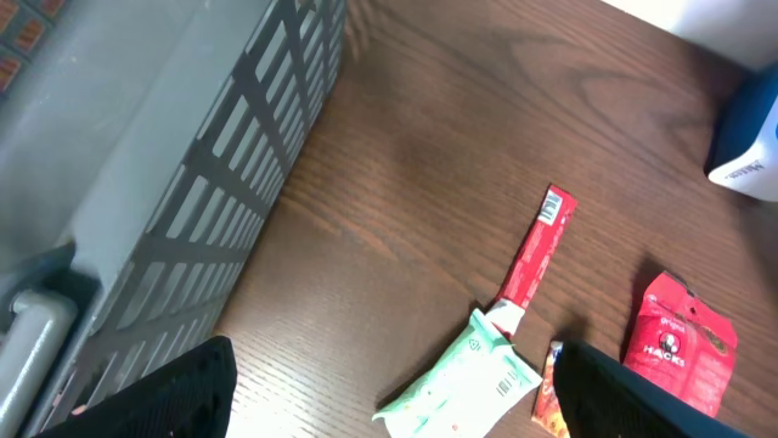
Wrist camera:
[request] How much should the hand move in the plane normal to the approach direction to point right at the package near (455, 402)?
[reply] right: 5.4cm and down: 21.1cm
[request] Find the left/right offset of the red pouch near (685, 338) relative to the tips of the gripper.
[reply] right: 25.4cm
[request] The red pouch near (685, 338): how far in front of the fingers, along the direction the hand points?
[reply] around 18.8cm
[request] how far in front of the tool tip is the package near (455, 402), along the approach
[reply] around 15.8cm
